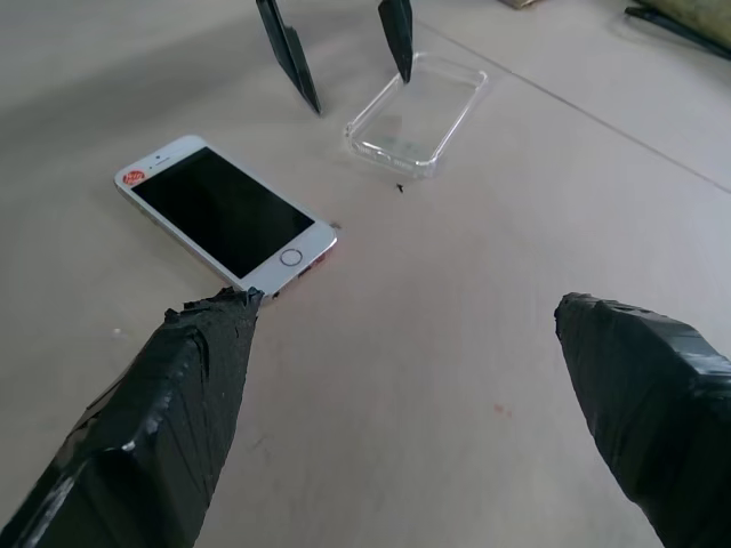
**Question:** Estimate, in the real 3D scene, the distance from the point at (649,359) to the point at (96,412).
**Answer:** Around 8.1 cm

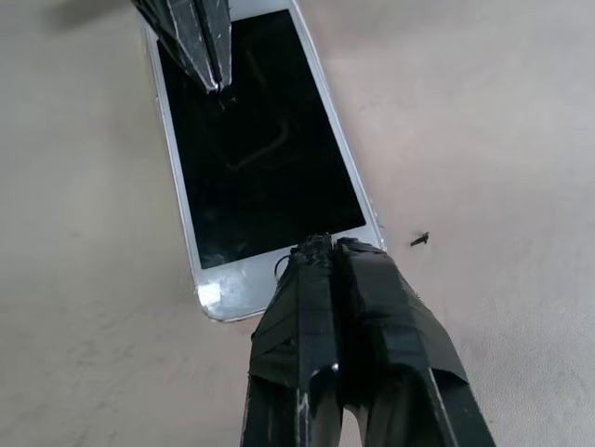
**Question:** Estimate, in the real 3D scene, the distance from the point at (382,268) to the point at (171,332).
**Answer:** Around 6.7 cm

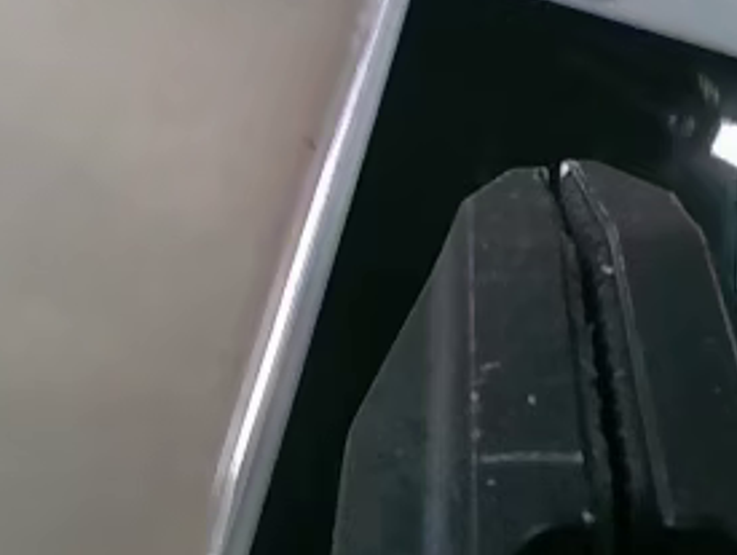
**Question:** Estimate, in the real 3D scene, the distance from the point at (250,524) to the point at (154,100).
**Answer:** Around 5.6 cm

